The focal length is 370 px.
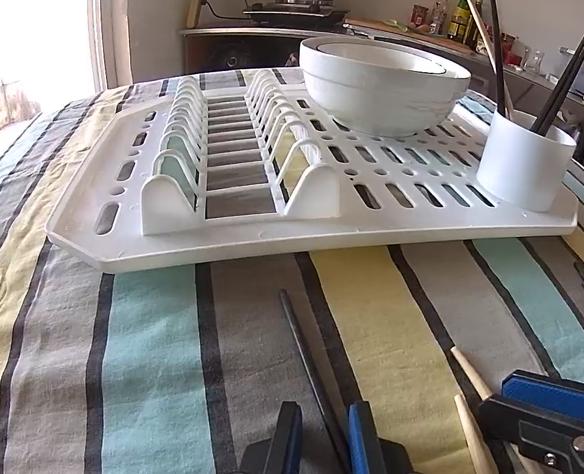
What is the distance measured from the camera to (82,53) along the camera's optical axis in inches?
43.50

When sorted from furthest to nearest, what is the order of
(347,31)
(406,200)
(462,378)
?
(347,31) > (406,200) > (462,378)

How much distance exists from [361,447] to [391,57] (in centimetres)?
36.4

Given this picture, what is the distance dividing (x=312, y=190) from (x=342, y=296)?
2.32 inches

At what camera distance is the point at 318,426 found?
0.118 m

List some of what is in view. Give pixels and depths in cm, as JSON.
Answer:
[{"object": "drying rack", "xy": [392, 237], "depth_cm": 18.6}, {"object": "striped tablecloth", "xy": [55, 379], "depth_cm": 12.6}, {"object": "black chopstick", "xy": [301, 332], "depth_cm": 15.1}]

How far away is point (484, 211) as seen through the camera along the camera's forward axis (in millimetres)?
225

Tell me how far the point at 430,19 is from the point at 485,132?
4.436 ft

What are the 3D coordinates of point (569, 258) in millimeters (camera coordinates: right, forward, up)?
(202, 212, -4)

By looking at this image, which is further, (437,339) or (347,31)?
(347,31)

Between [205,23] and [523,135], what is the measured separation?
1527 millimetres

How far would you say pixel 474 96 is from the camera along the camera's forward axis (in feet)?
1.799

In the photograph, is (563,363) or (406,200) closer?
(563,363)

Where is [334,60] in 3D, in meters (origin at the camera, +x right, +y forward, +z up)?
(0.029, 0.259, 0.140)

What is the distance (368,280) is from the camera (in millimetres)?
179

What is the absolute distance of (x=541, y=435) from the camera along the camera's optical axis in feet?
0.287

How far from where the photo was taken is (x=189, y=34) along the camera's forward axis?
128.2 cm

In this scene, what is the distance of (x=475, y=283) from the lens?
182mm
